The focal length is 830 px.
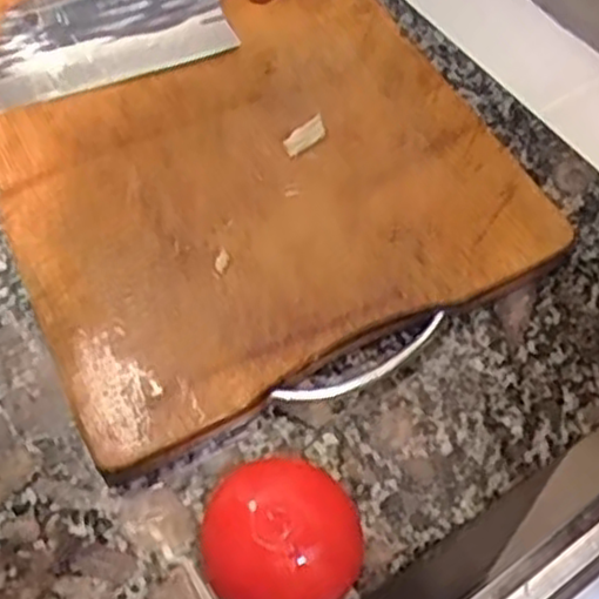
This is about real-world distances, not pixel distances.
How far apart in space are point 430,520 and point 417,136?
0.236 m

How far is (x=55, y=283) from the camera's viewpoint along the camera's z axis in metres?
0.479

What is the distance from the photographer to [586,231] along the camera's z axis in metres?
0.499

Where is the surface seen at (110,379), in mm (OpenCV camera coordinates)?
(-98, 42, 442)

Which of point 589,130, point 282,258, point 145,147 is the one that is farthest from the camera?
point 589,130

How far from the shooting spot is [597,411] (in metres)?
0.441

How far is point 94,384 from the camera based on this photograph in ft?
1.447

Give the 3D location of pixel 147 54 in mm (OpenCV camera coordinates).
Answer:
(-103, -165, 557)

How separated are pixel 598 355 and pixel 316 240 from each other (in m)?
0.170

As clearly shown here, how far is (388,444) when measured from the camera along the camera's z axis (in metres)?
0.439

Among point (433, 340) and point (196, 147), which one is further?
point (196, 147)

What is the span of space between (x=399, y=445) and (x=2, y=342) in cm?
23.1

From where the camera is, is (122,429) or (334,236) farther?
(334,236)

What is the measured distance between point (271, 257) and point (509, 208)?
0.472 ft

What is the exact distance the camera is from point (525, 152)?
1.741 ft

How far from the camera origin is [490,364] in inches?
18.09

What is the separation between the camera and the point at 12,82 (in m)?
0.542

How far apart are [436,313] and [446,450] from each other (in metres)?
0.076

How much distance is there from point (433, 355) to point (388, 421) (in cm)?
4.7

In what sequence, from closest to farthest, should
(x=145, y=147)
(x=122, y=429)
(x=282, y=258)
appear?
(x=122, y=429) → (x=282, y=258) → (x=145, y=147)

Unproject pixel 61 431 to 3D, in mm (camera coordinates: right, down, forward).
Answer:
(-126, 70, 451)

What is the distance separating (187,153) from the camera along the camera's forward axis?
1.709 ft

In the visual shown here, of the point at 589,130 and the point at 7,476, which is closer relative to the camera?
the point at 7,476
